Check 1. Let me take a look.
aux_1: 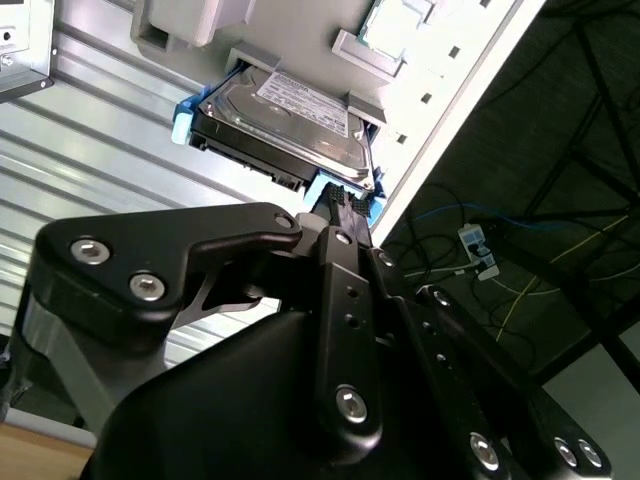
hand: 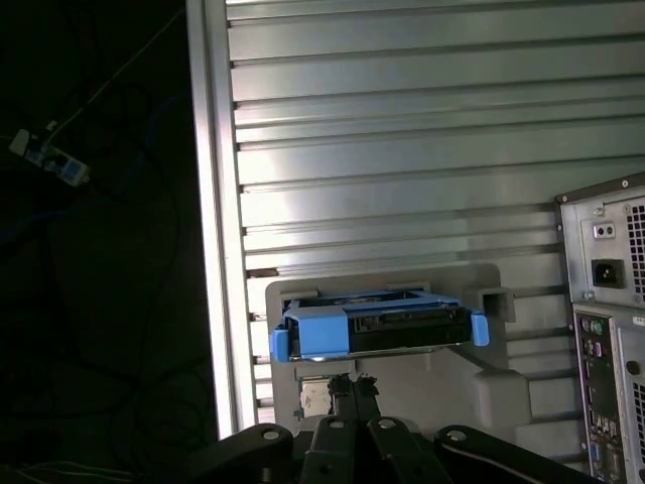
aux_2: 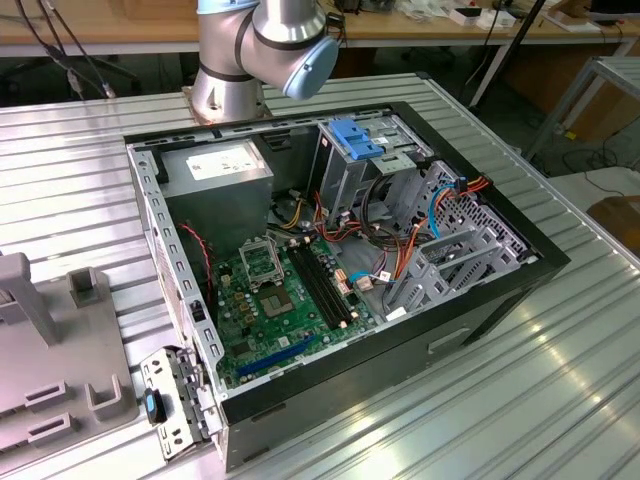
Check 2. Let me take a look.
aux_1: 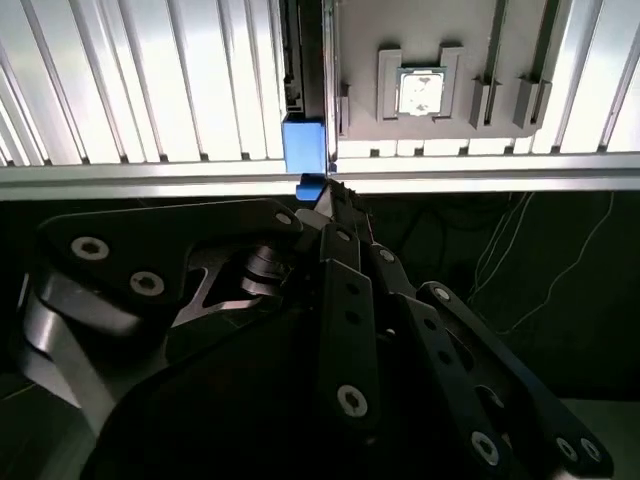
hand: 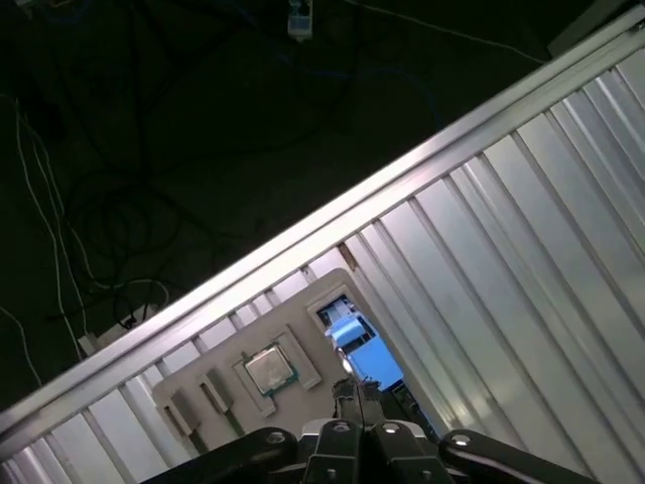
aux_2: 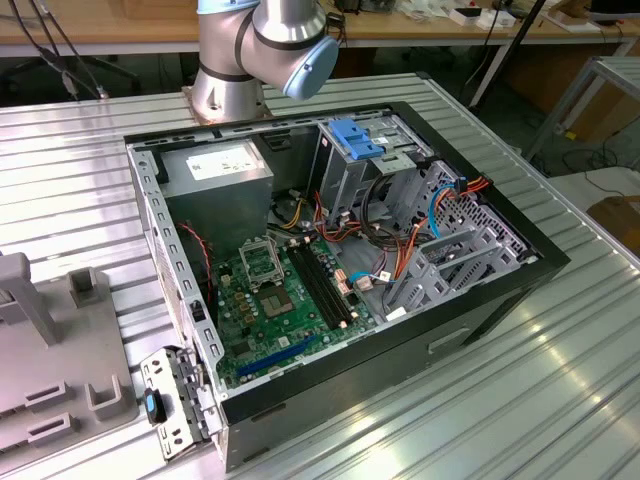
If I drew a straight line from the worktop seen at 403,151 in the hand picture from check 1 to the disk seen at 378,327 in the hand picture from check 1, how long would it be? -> 214 mm.
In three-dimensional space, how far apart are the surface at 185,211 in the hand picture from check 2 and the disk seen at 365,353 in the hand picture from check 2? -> 1076 mm.
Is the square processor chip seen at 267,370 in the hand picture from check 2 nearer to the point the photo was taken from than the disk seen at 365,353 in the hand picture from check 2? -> No.
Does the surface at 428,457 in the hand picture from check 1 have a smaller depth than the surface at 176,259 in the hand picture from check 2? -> Yes.
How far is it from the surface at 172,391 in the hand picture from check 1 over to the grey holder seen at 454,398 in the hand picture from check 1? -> 1019 mm.
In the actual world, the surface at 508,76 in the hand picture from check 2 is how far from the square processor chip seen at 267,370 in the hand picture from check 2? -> 1274 mm.
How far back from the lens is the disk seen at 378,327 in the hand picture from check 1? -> 216 mm.
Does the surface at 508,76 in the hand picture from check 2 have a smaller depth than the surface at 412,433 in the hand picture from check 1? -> No.
